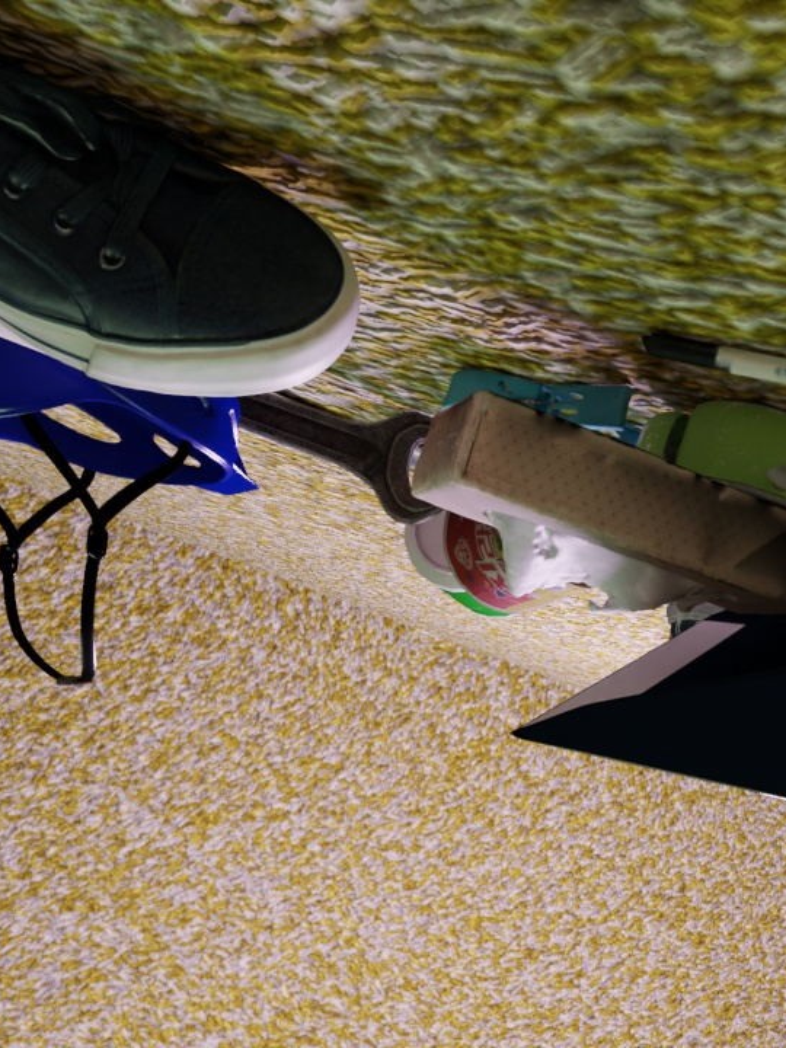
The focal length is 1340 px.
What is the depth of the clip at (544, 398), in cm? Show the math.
Edges: (447, 389), (640, 427)
True size ≈ 10.3 cm
Apparent size = √((640 − 447)² + (427 − 389)²) = 197 px
Depth = focal length × true size ÷ apparent size = 1340 × 10.3 ÷ 197 = 70.1 cm
